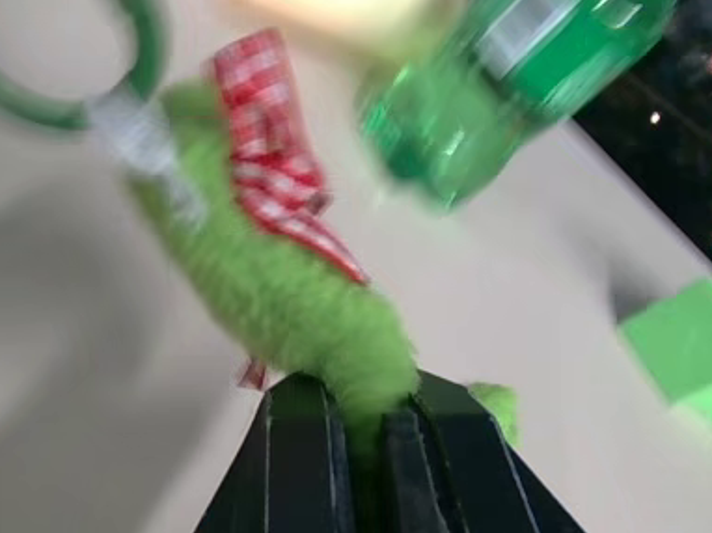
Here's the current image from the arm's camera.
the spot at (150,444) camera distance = 0.16 m
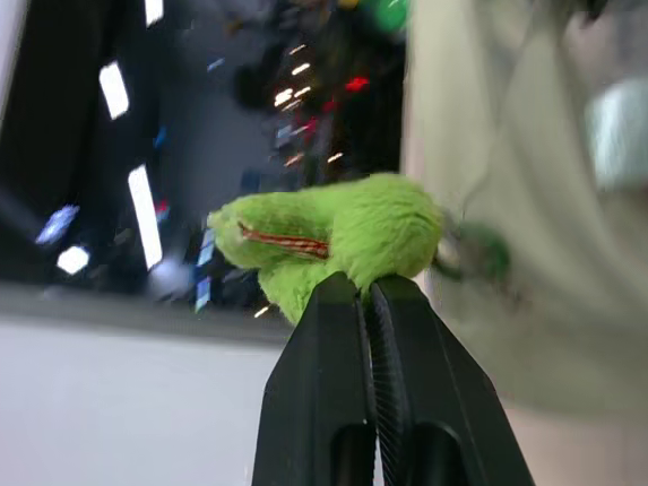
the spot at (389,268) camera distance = 0.10 m
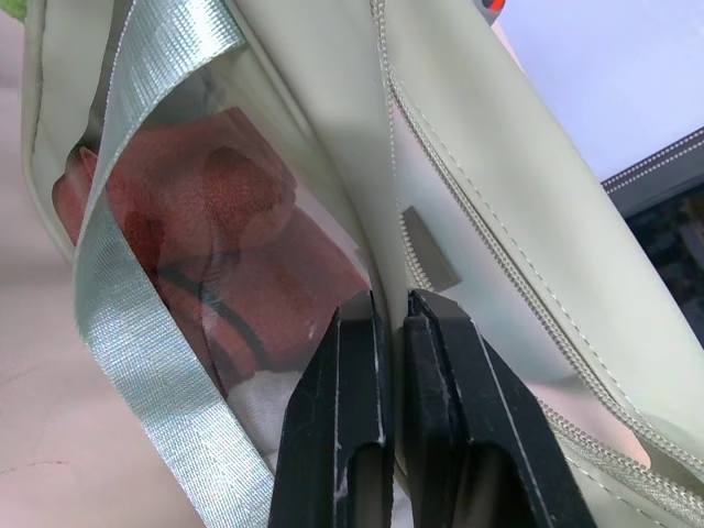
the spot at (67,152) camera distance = 0.14 m
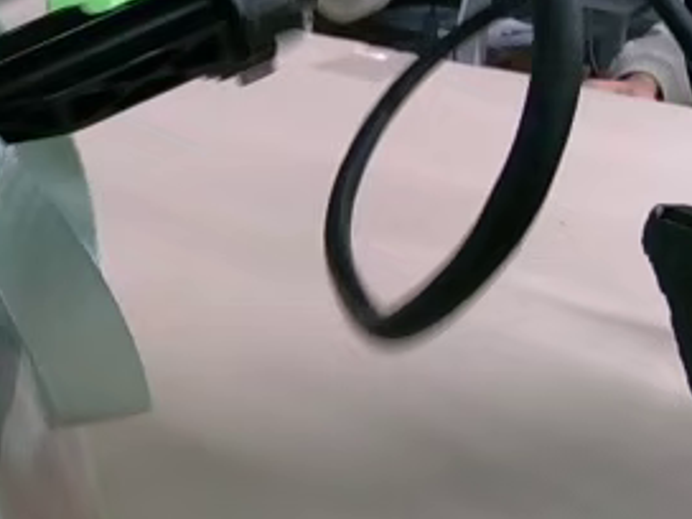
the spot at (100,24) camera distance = 0.20 m
